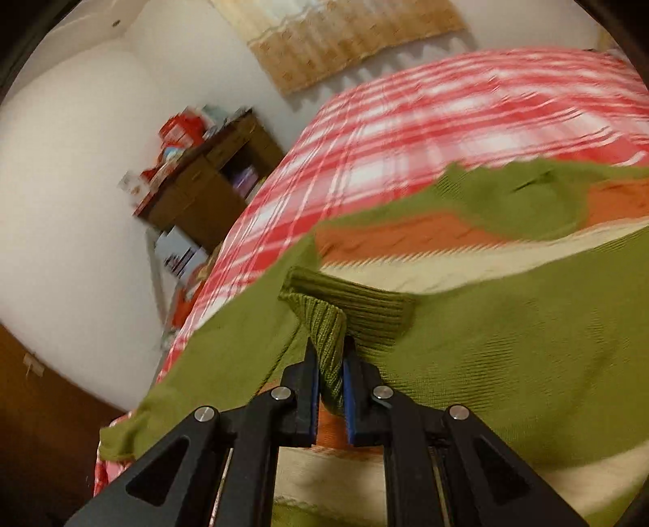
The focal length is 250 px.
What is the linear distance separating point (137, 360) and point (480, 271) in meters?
1.812

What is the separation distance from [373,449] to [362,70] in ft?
6.793

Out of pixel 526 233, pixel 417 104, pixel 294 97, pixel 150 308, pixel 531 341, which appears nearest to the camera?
pixel 531 341

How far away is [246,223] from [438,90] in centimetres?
48.9

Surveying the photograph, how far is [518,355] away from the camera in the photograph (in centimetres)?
9.1

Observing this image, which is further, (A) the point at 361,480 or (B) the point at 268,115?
(B) the point at 268,115

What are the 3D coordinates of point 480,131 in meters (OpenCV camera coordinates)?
(0.188, -0.180, 0.222)

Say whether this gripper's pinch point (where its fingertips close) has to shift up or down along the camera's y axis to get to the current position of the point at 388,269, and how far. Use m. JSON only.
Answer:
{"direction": "up", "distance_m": 0.043}

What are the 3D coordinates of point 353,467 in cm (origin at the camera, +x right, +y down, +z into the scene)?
(1.4, 9.7, 10.1)

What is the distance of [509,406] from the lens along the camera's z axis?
80 millimetres

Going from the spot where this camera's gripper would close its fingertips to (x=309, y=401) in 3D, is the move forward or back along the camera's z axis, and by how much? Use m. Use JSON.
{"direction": "back", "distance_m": 0.053}

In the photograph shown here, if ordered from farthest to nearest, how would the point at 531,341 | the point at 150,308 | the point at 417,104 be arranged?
the point at 150,308, the point at 417,104, the point at 531,341

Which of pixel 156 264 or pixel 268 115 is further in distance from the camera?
pixel 268 115

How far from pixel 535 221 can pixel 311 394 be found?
0.179 m

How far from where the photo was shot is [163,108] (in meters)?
1.508

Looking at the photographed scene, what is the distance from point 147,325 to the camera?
1350 mm

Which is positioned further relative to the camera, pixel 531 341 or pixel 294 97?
pixel 294 97

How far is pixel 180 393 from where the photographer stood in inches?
7.89

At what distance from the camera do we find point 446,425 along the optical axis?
0.060 m

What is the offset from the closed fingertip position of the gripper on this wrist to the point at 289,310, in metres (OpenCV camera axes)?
(-0.029, -0.012, 0.059)

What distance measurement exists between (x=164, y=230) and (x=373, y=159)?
1.734m

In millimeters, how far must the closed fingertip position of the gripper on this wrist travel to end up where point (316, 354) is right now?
29

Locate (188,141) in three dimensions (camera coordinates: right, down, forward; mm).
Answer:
(-1106, -1098, 1550)

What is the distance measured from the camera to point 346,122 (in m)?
0.498

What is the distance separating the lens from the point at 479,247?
0.468ft

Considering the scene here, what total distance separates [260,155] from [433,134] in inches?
73.23

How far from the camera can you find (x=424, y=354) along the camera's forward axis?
0.120m
